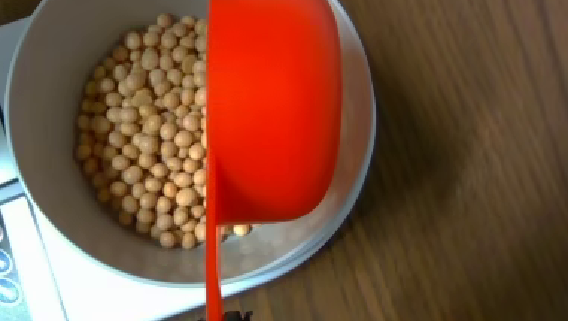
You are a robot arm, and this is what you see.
Which is closer: the spot at pixel (x=8, y=253), the red-orange scoop seen at (x=275, y=96)? Answer: The red-orange scoop seen at (x=275, y=96) is closest.
Which is closer: the spot at pixel (x=108, y=196), the spot at pixel (x=521, y=54)? Answer: The spot at pixel (x=108, y=196) is closest.
Which is closer: the spot at pixel (x=176, y=123), the spot at pixel (x=286, y=273)? Answer: The spot at pixel (x=176, y=123) is closest.
Which is closer: the spot at pixel (x=40, y=14), the spot at pixel (x=264, y=138)? Answer: The spot at pixel (x=264, y=138) is closest.
